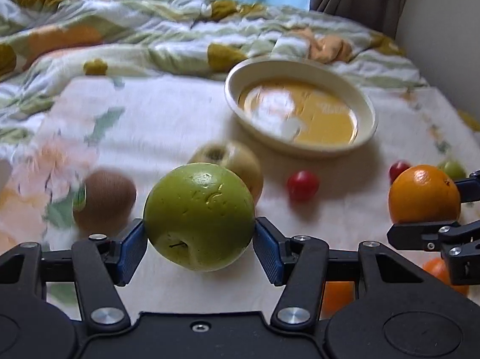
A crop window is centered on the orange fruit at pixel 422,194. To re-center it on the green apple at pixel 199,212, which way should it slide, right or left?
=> Left.
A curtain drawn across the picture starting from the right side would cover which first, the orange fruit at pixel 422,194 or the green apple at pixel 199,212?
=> The orange fruit.
